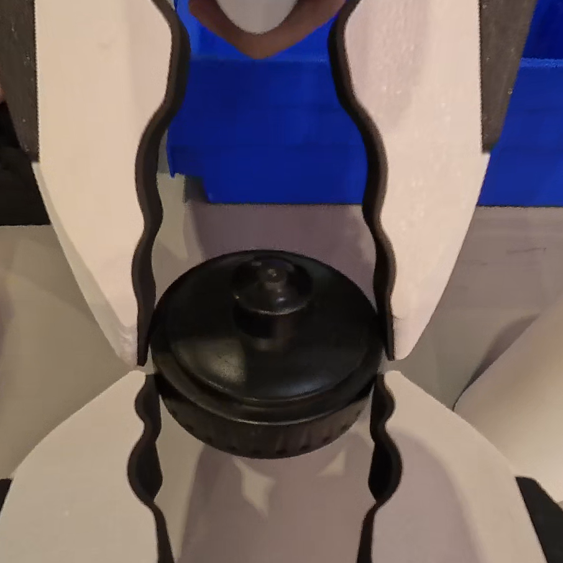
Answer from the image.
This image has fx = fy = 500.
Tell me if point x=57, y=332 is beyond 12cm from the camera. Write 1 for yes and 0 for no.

1

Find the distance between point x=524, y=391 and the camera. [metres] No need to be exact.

Roughly 0.19m.

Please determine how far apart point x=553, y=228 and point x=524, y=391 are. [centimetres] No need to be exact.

I'd say 19cm.

